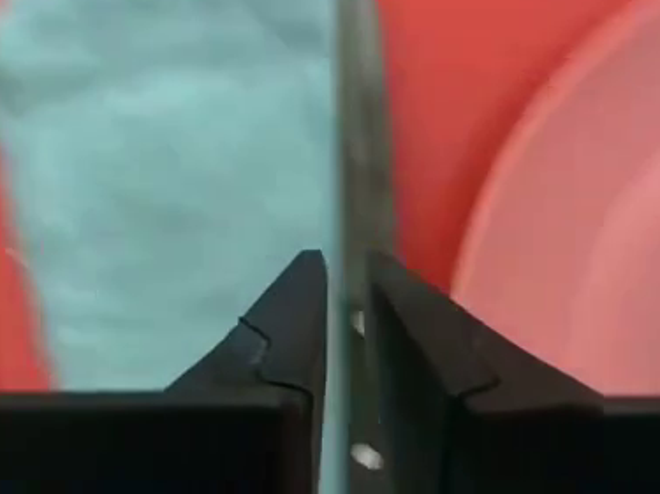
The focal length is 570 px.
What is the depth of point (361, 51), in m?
0.19
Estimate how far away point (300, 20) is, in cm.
18.6
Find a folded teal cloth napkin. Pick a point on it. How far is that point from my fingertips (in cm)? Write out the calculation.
Where the fingertips would meet: at (351, 283), depth ≈ 11.0 cm
Folded teal cloth napkin: at (162, 162), depth ≈ 19.4 cm
Forward = object depth − fingertip depth = 19.4 − 11.0 = 8.4 cm
Right of the fingertips ≈ -5.6 cm
Down from the fingertips ≈ -2.6 cm
Distance = √(forward² + right² + down²) = √(8.4² + (-5.6)² + (-2.6)²) = 10.4 cm
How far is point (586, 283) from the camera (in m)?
0.18
